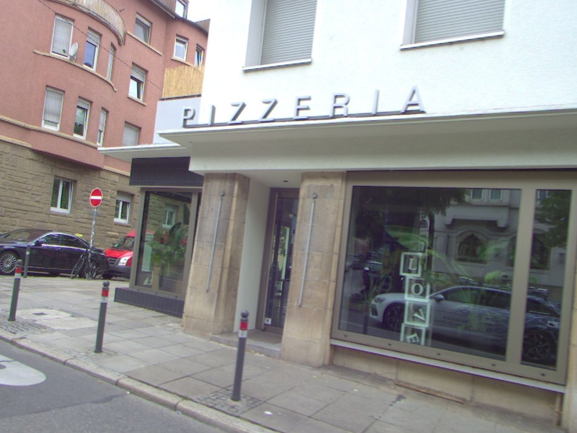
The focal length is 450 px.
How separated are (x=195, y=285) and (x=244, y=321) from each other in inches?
41.7

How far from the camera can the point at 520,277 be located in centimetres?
531

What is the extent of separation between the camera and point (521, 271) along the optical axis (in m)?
5.31

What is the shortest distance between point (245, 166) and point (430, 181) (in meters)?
2.72

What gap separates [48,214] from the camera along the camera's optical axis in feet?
67.8

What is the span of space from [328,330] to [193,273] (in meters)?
2.43

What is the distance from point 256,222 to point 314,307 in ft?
6.87

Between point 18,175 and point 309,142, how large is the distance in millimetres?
17728

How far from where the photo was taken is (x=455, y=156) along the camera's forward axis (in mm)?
5646

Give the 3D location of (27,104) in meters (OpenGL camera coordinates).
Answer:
(-11.68, 4.82, -19.70)

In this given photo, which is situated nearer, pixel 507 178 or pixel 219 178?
pixel 507 178

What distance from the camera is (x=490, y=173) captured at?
5607 mm

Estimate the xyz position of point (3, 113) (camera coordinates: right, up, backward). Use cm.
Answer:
(-1222, 425, -1882)

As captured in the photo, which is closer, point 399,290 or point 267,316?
point 267,316

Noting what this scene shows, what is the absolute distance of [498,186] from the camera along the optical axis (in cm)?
553

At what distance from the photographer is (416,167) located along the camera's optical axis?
5813 mm

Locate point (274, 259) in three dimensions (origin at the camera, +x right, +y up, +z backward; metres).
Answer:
(-0.27, -0.76, -8.25)

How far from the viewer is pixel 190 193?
8.66 m

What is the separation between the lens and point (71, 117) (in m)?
20.8

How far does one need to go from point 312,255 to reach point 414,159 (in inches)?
71.4

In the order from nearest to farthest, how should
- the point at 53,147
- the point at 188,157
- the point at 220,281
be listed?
the point at 220,281 → the point at 188,157 → the point at 53,147

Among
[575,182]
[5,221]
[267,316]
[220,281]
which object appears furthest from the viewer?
[5,221]
